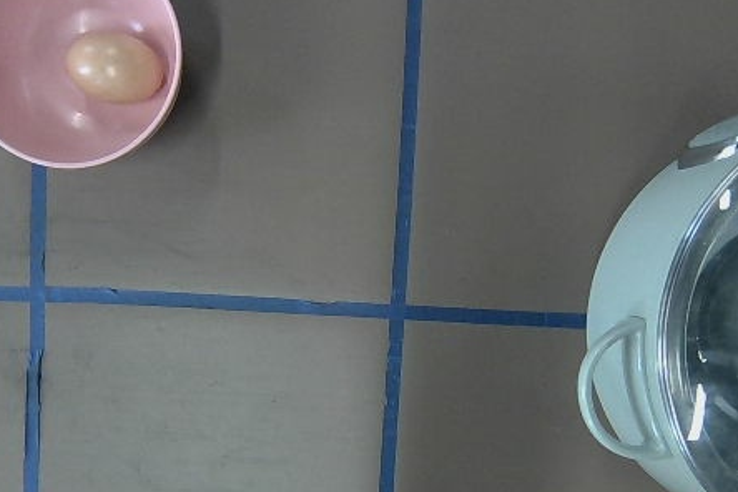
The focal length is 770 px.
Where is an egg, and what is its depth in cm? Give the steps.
Location: (117, 67)
Edge pixels: (110, 102), (120, 31)
Size in pixels = √((120 − 110)² + (102 − 31)²) = 72 px
True size ≈ 4.3 cm
Distance from the camera = focal length × true size ÷ size in pixels = 770 × 4.3 ÷ 72 = 46.0 cm
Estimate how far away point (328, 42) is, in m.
0.499
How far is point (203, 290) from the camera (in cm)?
51.0
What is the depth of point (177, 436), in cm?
51.6
